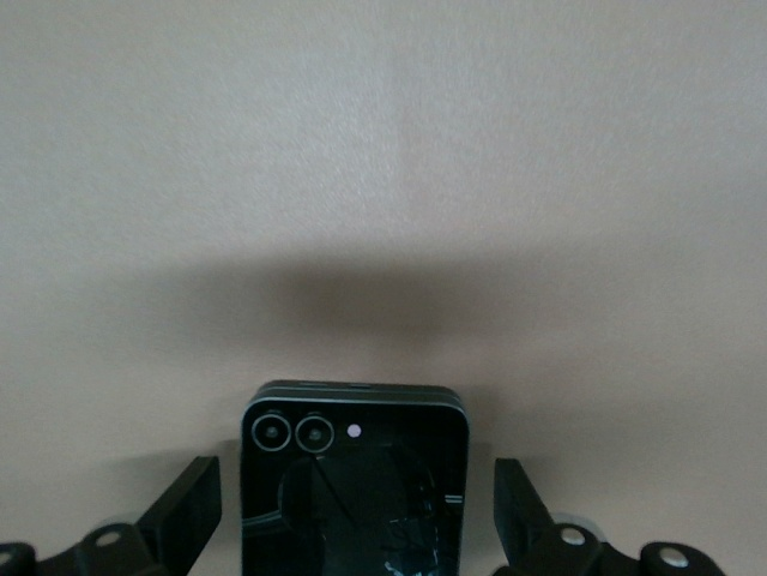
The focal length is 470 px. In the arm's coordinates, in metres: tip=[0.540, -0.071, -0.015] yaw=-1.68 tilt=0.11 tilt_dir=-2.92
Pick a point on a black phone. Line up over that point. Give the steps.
Black phone: pixel (352, 468)
Where the gripper would land: (358, 469)
Offset right in the picture ≈ -0.001 m
Offset up in the picture ≈ 0.014 m
Picture right, in the arm's axes = (cos(yaw), sin(yaw)) = (cos(-1.68), sin(-1.68)) = (-0.109, -0.994)
Picture up, in the arm's axes = (-sin(yaw), cos(yaw)) = (0.994, -0.109)
Move = offset right × picture right + offset up × picture up = -0.001 × (-0.109, -0.994) + 0.014 × (0.994, -0.109) = (0.014, -0.001) m
Goal = tip + move = (0.540, -0.071) + (0.014, -0.001) = (0.554, -0.072) m
Distance to move = √(0.014² + (-0.001)²) = 0.014 m
Already lined up (within 0.02 m)? 0.014 < 0.02, so yes
